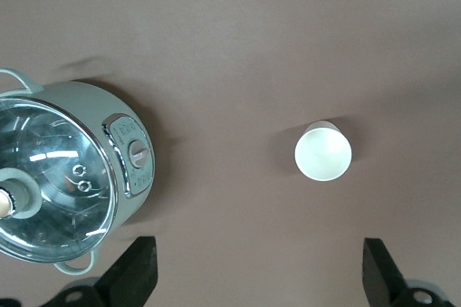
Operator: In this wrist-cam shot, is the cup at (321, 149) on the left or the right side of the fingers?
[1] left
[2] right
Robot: 2
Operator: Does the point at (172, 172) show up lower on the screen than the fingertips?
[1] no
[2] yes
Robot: 1
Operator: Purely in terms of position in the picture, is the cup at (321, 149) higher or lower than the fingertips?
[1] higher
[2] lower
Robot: 1
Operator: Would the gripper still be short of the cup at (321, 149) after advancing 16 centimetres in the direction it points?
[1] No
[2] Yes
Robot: 2
